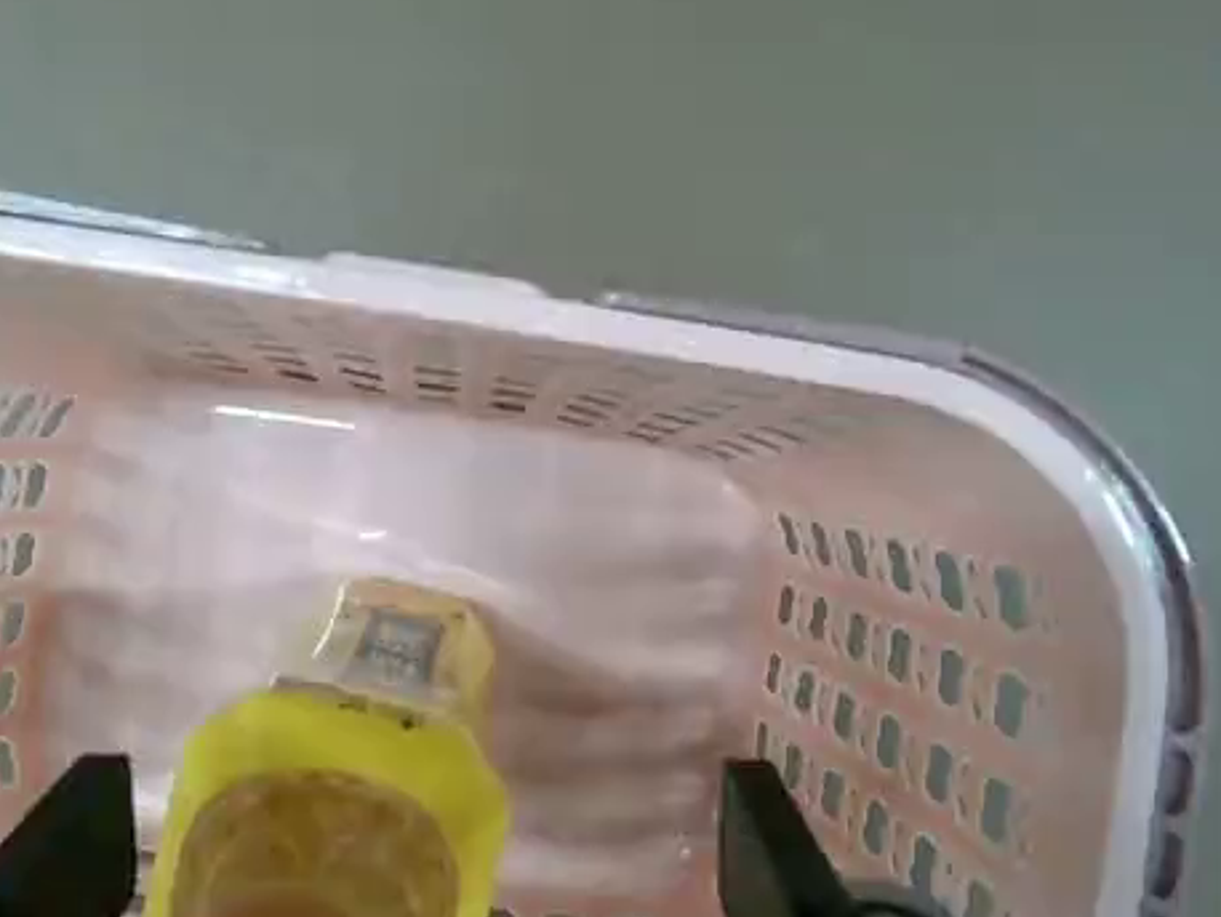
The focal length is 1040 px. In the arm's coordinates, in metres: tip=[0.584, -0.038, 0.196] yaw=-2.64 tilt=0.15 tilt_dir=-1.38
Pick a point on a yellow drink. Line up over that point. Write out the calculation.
Yellow drink: at (329, 857)
Where the gripper would land: (437, 714)
Offset right in the picture ≈ -0.015 m
Offset up in the picture ≈ -0.013 m
Picture right, in the arm's axes = (cos(yaw), sin(yaw)) = (cos(-2.64), sin(-2.64)) = (-0.877, -0.481)
Picture up, in the arm's axes = (-sin(yaw), cos(yaw)) = (0.481, -0.877)
Move = offset right * picture right + offset up * picture up = -0.015 * (-0.877, -0.481) + (-0.013) * (0.481, -0.877) = (0.007, 0.019) m
New position = tip + move = (0.584, -0.038) + (0.007, 0.019) = (0.591, -0.019) m
Distance to move = sqrt(0.007^2 + 0.019^2) = 0.02025 m
Lined up to begin with (within 0.02 m)? 0.02025 >= 0.02, so no
